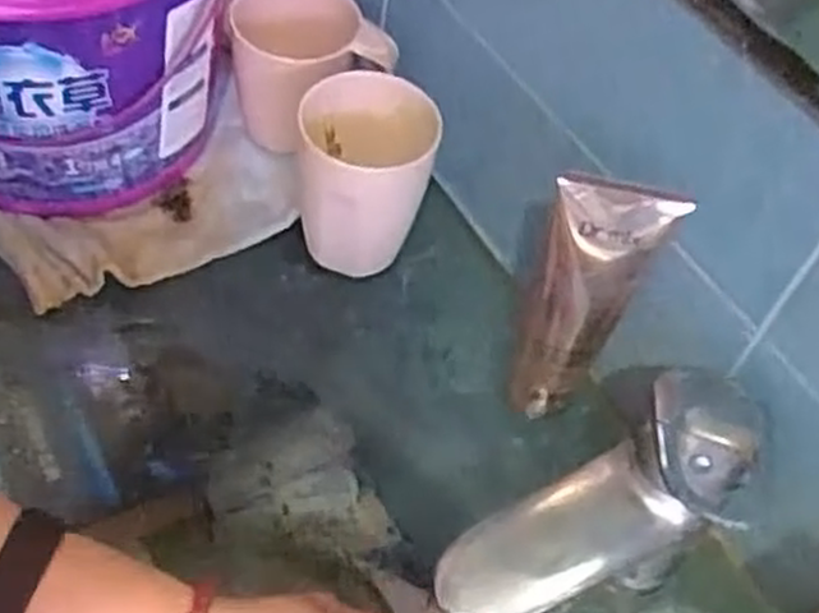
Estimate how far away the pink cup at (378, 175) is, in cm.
57.8
